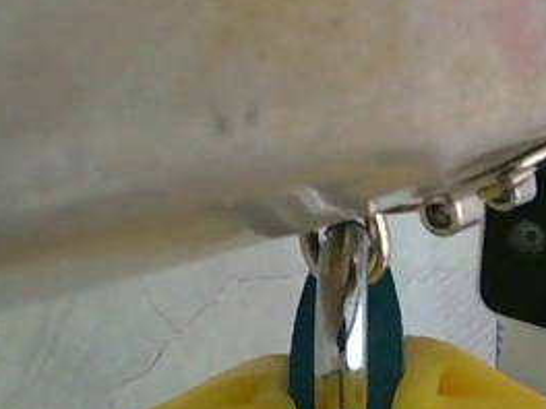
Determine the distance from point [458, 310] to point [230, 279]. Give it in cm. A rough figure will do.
roughly 31 centimetres
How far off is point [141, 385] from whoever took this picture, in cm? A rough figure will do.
Depth: 26 centimetres.
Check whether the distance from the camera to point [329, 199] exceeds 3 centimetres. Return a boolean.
true
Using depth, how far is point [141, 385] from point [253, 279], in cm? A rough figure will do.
About 7 centimetres, straight-line.
